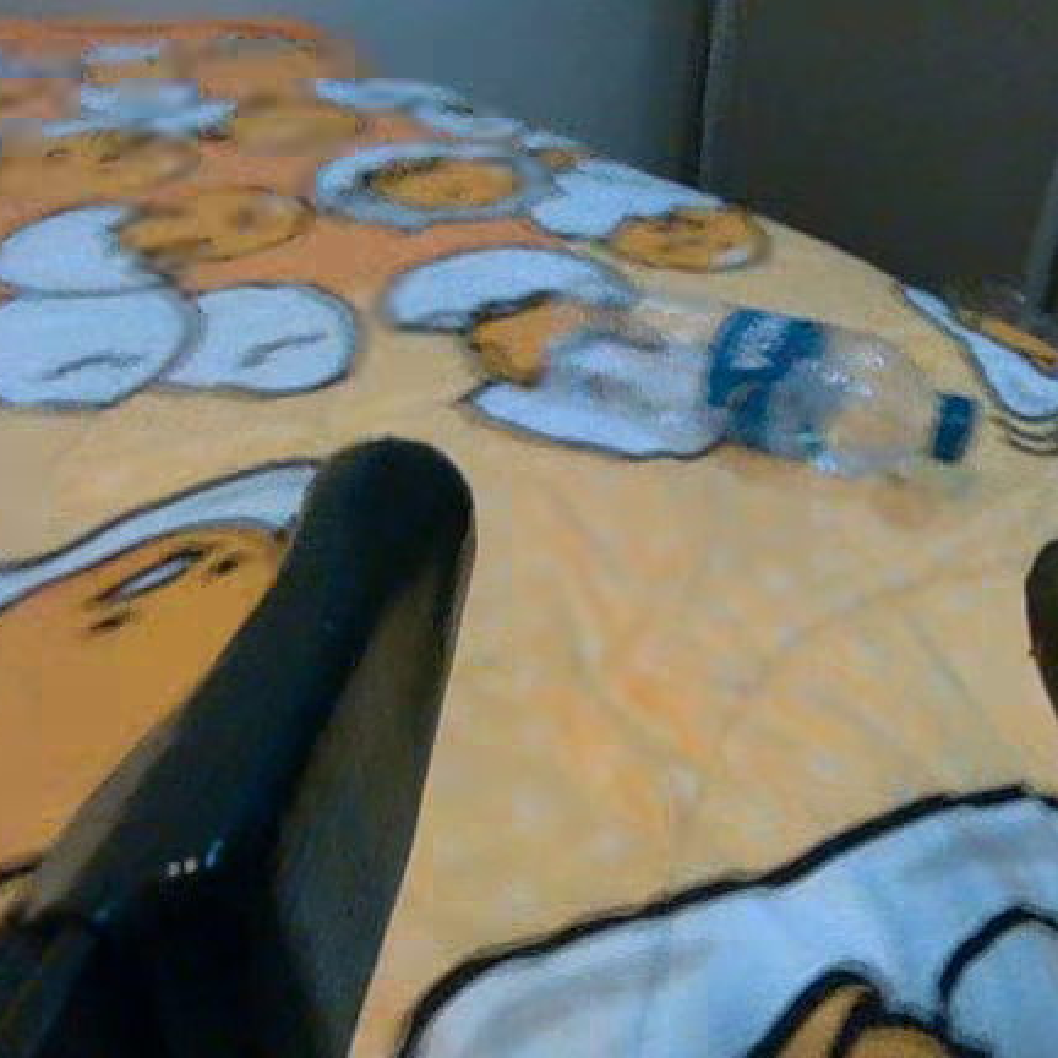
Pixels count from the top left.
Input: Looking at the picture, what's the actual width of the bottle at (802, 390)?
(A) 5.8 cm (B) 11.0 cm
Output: (A)
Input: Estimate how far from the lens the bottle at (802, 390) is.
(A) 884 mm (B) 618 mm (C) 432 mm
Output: (C)
